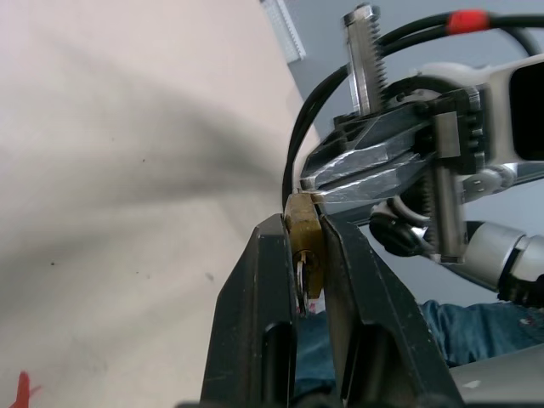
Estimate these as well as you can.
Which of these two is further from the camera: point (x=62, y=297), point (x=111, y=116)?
point (x=111, y=116)

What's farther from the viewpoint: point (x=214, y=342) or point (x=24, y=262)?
point (x=24, y=262)

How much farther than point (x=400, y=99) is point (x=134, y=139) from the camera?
2.3 in

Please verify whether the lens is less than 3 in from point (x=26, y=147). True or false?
false

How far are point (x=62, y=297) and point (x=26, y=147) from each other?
2.6 in

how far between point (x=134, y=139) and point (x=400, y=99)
6.0 in

